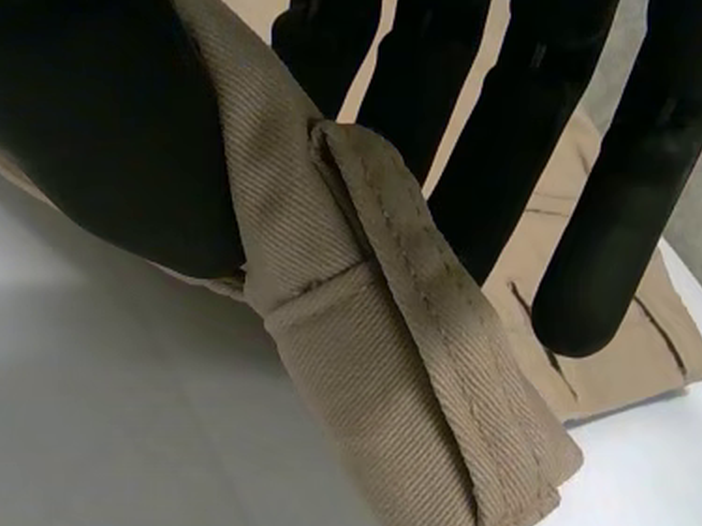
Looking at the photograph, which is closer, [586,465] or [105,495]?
[105,495]

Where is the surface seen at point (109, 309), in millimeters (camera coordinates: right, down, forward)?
(-58, 11, 176)

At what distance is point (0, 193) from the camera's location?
0.588ft

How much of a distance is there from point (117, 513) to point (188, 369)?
1.68 inches

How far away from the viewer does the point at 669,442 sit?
34.3 cm

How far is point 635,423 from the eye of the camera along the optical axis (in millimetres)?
333

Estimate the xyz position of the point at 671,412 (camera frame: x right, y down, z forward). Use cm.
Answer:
(16.3, 7.6, 37.1)

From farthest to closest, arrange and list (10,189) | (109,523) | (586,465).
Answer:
(586,465)
(10,189)
(109,523)

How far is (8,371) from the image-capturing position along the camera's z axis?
15.1cm

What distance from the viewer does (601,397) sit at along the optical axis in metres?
0.32

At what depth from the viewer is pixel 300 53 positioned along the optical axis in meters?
0.14

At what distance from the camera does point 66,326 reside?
16.6cm

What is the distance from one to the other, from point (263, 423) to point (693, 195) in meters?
0.53

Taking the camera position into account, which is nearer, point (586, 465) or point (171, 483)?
point (171, 483)

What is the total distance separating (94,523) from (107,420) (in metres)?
0.02

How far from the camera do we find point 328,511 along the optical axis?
0.18 meters

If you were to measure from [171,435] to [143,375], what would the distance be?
1.6 centimetres

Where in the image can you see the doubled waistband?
(407, 375)
